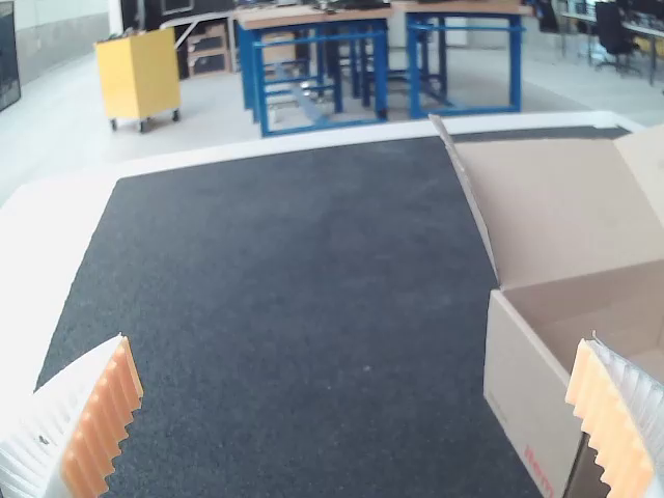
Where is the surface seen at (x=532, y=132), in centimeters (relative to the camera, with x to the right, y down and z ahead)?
(33.6, -24.4, 103.4)

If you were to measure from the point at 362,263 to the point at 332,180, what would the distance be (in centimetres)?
26.2

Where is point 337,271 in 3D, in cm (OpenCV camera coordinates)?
(-2.0, 1.2, 57.9)

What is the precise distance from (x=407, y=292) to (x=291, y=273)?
0.123 metres

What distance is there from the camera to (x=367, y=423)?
1.249 ft

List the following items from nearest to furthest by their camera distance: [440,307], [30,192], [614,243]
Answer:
[614,243] → [440,307] → [30,192]

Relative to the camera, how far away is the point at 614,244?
0.386 m

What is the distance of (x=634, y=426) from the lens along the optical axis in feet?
0.302

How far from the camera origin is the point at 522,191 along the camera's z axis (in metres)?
0.405

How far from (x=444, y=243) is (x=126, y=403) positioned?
53.0 cm

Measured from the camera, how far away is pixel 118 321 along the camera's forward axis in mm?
509

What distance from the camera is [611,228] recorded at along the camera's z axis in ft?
1.295

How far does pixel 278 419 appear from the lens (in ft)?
1.271

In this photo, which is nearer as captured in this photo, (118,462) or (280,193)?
(118,462)

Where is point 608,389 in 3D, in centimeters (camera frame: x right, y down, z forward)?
(5.2, 2.7, 10.6)

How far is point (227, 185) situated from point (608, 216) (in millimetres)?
584

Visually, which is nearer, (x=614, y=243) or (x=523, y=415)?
(x=523, y=415)

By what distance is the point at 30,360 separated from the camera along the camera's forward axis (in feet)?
1.472

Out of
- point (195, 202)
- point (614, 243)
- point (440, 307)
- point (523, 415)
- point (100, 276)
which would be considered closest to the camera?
point (523, 415)

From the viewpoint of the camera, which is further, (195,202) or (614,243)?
(195,202)

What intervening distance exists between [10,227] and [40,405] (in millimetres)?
830

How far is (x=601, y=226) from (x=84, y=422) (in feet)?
1.263

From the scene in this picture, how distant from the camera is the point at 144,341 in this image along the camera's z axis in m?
0.477
